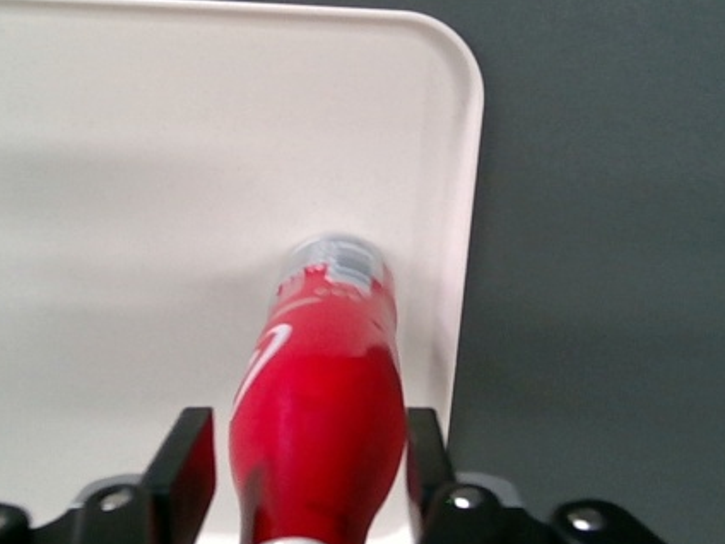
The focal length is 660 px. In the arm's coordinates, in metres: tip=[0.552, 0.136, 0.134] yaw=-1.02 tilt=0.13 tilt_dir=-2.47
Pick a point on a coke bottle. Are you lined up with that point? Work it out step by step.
Coke bottle: at (318, 384)
Going straight down, the gripper lands at: (299, 441)
Gap right in the picture ≈ 0.004 m
Gap up in the picture ≈ 0.009 m
Picture right, in the arm's axes = (cos(yaw), sin(yaw)) = (cos(-1.02), sin(-1.02)) = (0.523, -0.852)
Picture up, in the arm's axes = (-sin(yaw), cos(yaw)) = (0.852, 0.523)
Move = gap right * picture right + gap up * picture up = 0.004 * (0.523, -0.852) + 0.009 * (0.852, 0.523) = (0.010, 0.001) m
New position = tip + move = (0.552, 0.136) + (0.010, 0.001) = (0.562, 0.137) m
Distance to move = sqrt(0.010^2 + 0.001^2) = 0.010 m
Lined up (within 0.02 m)? 0.010 < 0.02, so yes
